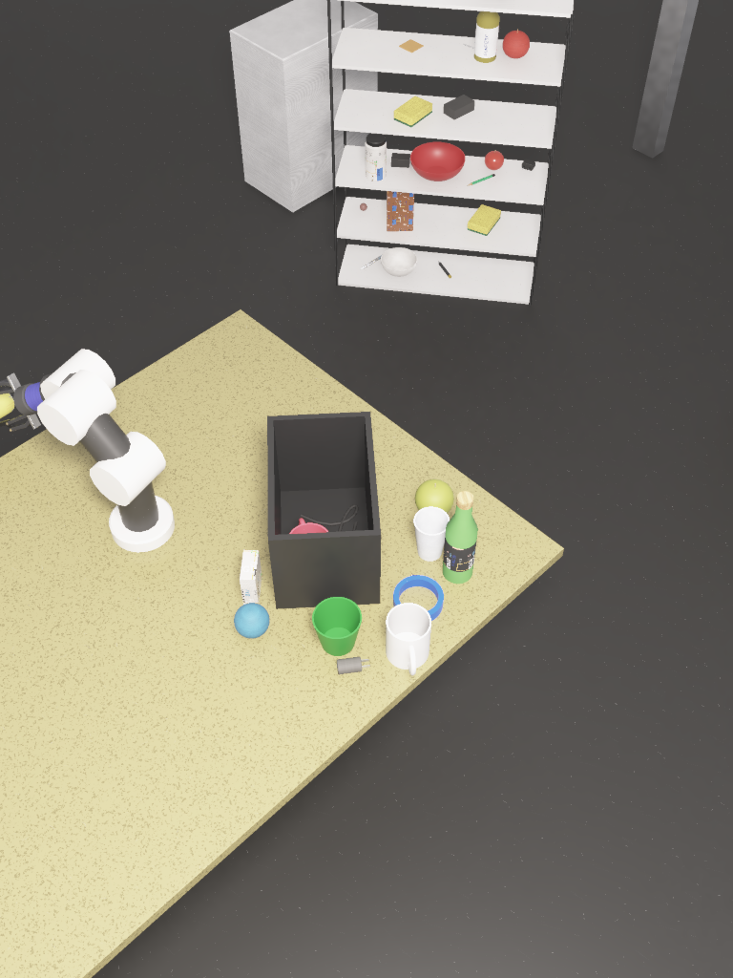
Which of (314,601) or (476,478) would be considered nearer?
(314,601)

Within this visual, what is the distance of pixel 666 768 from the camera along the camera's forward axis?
8.742 ft

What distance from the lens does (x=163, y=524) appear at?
221.5 centimetres

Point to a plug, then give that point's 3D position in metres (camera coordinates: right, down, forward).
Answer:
(350, 665), at (-0.029, 0.321, 2.023)

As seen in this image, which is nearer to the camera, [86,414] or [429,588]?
[86,414]

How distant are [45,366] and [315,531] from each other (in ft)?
5.661

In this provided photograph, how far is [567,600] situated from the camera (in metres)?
2.970

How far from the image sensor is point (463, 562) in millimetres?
2109

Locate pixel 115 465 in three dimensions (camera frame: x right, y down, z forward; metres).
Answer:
(-0.465, -0.043, 2.052)

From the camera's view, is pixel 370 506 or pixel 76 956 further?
pixel 370 506

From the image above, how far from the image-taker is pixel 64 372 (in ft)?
6.974

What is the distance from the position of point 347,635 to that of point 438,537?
0.276 metres

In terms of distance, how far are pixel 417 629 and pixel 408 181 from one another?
1855mm

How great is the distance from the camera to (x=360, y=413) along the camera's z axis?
215.3cm

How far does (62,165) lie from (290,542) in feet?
9.212

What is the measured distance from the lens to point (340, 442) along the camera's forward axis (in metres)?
2.203

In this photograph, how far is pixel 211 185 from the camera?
4.141 m

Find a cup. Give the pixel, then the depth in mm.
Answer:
(337,625), 2094 mm

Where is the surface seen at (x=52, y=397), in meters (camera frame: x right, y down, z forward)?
(-0.570, -0.165, 2.013)
